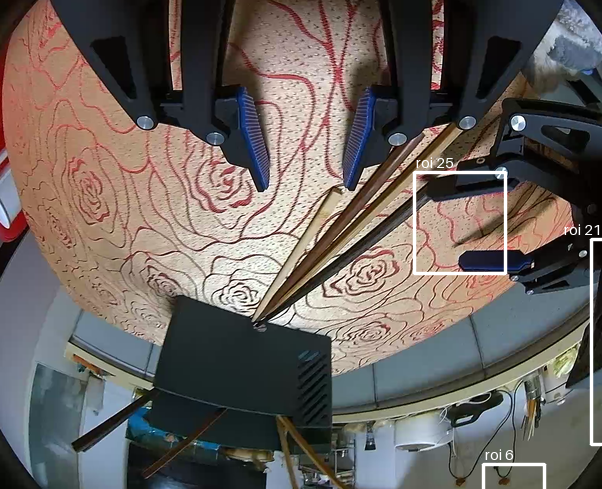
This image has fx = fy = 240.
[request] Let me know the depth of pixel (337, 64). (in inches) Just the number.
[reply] 3.5
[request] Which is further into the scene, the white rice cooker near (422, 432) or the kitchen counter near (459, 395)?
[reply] white rice cooker
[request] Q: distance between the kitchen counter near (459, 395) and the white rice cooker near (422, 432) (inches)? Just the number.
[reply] 19.0
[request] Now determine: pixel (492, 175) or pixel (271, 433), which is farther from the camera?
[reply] pixel (271, 433)
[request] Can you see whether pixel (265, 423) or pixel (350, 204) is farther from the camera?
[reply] pixel (265, 423)
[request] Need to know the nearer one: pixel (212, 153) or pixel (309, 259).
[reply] pixel (212, 153)
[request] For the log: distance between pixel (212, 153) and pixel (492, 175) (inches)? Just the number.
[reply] 6.0
